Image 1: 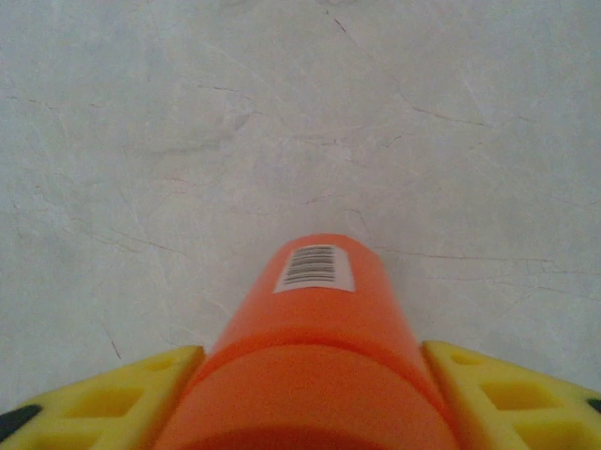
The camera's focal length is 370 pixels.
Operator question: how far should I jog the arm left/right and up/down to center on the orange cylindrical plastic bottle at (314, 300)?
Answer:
2 millimetres to the right and 26 millimetres up to line up with the orange cylindrical plastic bottle at (314, 300).
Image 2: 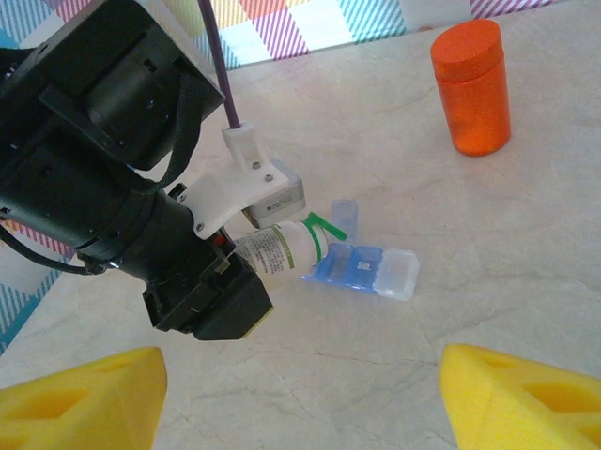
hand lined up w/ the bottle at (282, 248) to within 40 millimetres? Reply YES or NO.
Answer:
NO
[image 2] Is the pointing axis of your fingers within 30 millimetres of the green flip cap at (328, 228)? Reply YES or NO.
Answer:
NO
